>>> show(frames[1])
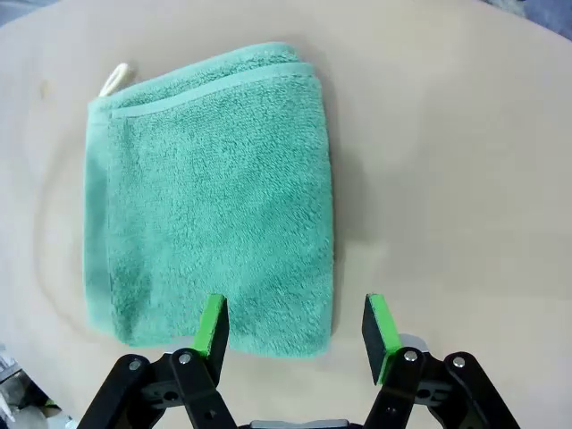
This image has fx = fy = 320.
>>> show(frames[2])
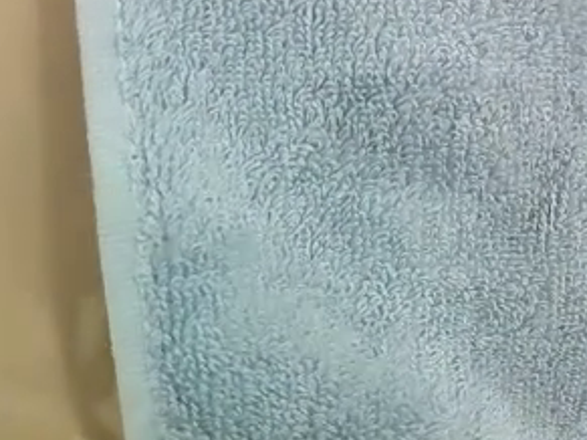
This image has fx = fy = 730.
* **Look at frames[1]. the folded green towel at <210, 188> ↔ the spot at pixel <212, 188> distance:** 0.1 centimeters.
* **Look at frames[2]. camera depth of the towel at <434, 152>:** 12.7 centimeters.
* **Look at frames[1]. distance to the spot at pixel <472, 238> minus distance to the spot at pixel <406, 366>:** 7.0 centimeters.
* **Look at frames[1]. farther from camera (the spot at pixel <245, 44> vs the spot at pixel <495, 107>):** The spot at pixel <245, 44>.
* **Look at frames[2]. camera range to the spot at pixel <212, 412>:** 13.4 centimeters.
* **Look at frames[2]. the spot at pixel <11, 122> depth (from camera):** 11.8 centimeters.
